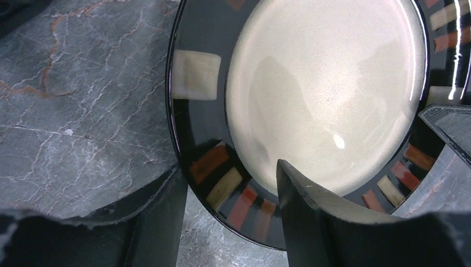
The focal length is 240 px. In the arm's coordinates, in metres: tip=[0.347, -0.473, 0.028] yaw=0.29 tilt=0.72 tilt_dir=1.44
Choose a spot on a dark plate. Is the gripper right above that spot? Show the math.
Dark plate: pixel (241, 204)
Going straight down, the gripper lands at: (236, 164)
Error right in the image ≈ 0.000 m
Error up in the image ≈ -0.023 m
Image right, in the arm's axes = (cos(yaw), sin(yaw)) = (cos(0.29), sin(0.29)) = (0.958, 0.286)
Image up, in the arm's axes = (-sin(yaw), cos(yaw)) = (-0.286, 0.958)
Move = error right × image right + error up × image up = 0.000 × (0.958, 0.286) + (-0.023) × (-0.286, 0.958) = (0.007, -0.022) m
Target = tip + move = (0.347, -0.473) + (0.007, -0.022) = (0.354, -0.495) m
Distance to move = √(0.007² + (-0.022)²) = 0.023 m
Lined up (within 0.02 m)? 0.023 ≥ 0.02, so no
